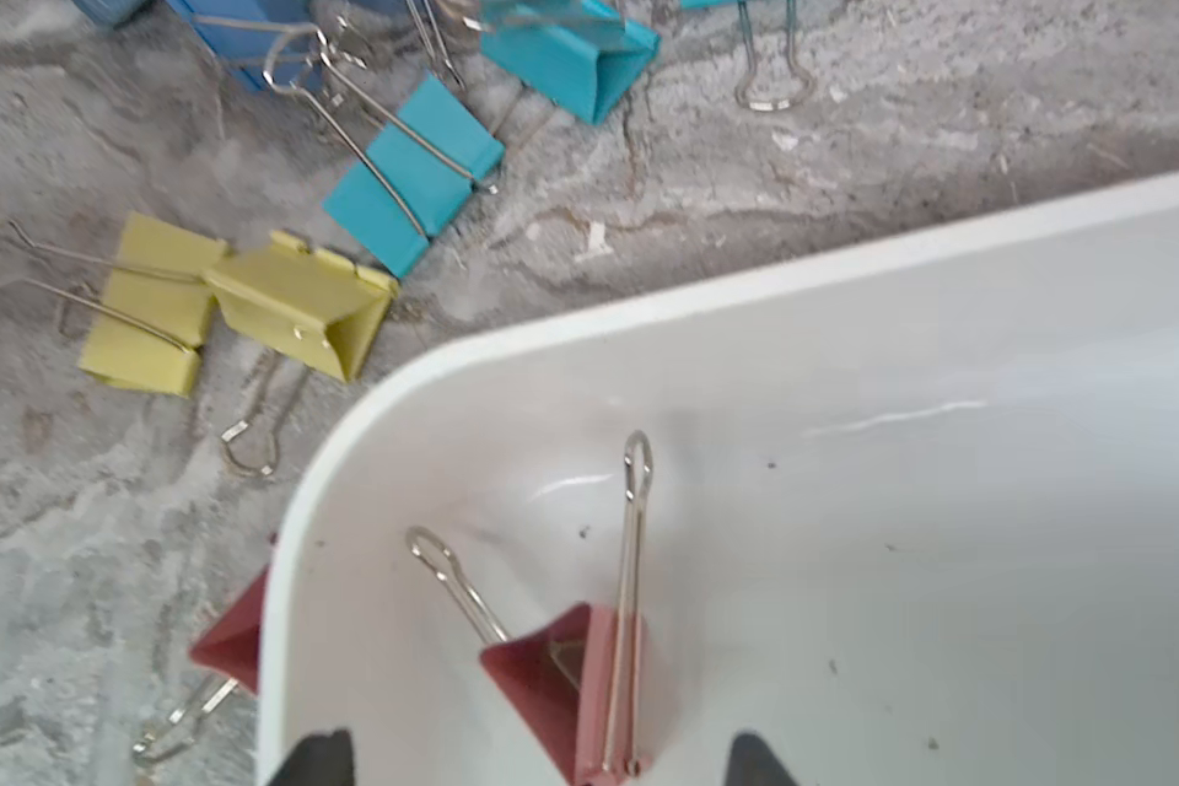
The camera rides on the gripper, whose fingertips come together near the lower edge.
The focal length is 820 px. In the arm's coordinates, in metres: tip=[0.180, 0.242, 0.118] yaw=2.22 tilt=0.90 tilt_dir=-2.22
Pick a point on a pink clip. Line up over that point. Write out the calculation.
Pink clip: at (575, 689)
Going straight down, the gripper lands at: (697, 725)
Error right in the picture ≈ -0.017 m
Error up in the picture ≈ 0.007 m
Picture right, in the arm's axes = (cos(yaw), sin(yaw)) = (cos(2.22), sin(2.22)) = (-0.605, 0.797)
Picture up, in the arm's axes = (-sin(yaw), cos(yaw)) = (-0.797, -0.605)
Move = error right × picture right + error up × picture up = -0.017 × (-0.605, 0.797) + 0.007 × (-0.797, -0.605) = (0.005, -0.018) m
Target = tip + move = (0.180, 0.242) + (0.005, -0.018) = (0.185, 0.224) m
Distance to move = √(0.005² + (-0.018)²) = 0.019 m
Lined up already (within 0.02 m)? 0.019 < 0.02, so yes
